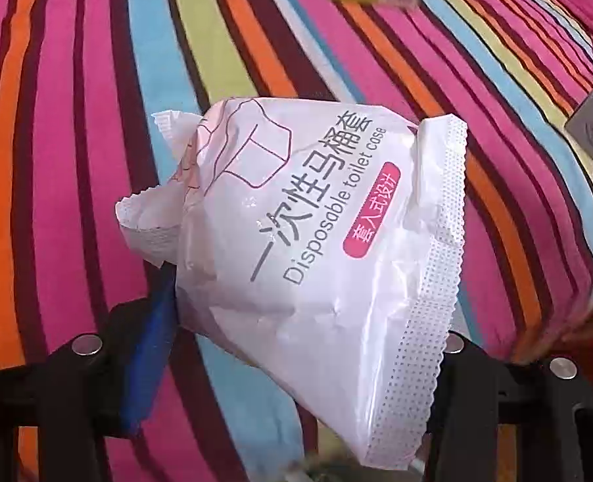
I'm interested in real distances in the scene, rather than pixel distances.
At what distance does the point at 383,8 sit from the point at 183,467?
0.364 meters

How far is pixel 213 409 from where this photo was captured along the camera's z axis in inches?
6.29

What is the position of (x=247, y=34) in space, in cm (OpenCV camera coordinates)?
(-3.3, -14.4, 25.5)

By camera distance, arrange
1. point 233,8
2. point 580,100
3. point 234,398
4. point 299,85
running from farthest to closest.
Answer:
1. point 580,100
2. point 233,8
3. point 299,85
4. point 234,398

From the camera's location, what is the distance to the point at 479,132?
258 millimetres

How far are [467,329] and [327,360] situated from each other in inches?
5.89

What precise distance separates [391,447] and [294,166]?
67 mm

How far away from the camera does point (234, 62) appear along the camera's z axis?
0.783 ft

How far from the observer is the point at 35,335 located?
149mm

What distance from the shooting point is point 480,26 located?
339mm

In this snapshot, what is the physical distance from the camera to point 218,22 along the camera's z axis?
25.6 centimetres

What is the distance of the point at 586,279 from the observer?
0.235m

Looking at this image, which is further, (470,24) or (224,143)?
(470,24)

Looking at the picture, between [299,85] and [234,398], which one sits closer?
[234,398]

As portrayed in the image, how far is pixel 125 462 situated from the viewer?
144 mm

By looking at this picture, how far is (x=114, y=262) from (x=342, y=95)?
0.170 m

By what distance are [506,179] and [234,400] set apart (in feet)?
0.696

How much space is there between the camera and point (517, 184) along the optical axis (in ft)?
0.797

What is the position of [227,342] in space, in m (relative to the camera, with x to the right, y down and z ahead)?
(-0.015, 0.024, 0.090)

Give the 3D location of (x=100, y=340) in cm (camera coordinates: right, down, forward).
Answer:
(-4.2, 2.3, 7.9)

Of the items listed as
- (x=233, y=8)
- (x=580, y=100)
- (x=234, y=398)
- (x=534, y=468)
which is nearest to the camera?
(x=534, y=468)

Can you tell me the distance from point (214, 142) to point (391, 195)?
1.79 inches

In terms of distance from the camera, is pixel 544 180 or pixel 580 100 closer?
pixel 544 180
